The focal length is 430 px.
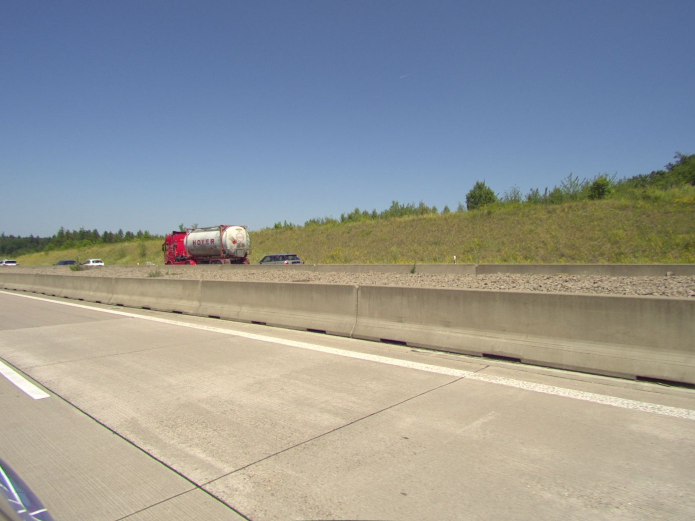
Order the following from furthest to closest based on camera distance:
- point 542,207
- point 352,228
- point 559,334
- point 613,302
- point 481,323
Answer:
point 352,228, point 542,207, point 481,323, point 559,334, point 613,302

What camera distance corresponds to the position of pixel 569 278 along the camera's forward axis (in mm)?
8431

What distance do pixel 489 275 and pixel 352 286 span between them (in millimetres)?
3092

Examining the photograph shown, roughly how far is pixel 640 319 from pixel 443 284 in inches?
127

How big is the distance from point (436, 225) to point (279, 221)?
93.3 feet

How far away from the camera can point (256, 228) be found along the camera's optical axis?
35.6m

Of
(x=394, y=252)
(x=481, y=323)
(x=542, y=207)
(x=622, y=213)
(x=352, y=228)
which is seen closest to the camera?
(x=481, y=323)

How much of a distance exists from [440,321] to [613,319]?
250 centimetres

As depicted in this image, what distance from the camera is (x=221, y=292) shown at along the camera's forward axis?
38.7 ft

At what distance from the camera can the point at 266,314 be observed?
10.3 meters

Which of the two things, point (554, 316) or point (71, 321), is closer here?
point (554, 316)

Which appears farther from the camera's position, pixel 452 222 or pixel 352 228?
pixel 352 228

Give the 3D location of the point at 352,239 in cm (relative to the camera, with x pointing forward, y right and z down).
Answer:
(4521, 57, -218)

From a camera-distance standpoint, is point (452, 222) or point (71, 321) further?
point (452, 222)

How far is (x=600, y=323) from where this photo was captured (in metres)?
5.76

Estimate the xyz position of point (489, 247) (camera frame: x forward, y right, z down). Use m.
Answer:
(33.09, 10.80, -0.97)

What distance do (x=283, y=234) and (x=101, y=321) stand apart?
4497 cm

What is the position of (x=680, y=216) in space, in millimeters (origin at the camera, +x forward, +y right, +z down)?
(27373, 21019, -2696)

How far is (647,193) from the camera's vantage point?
3053cm

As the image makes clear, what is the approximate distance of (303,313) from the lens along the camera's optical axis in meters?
9.55

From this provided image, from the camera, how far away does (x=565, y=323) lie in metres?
6.01

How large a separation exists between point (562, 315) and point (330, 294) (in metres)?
4.52

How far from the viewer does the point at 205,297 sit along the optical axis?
1236cm
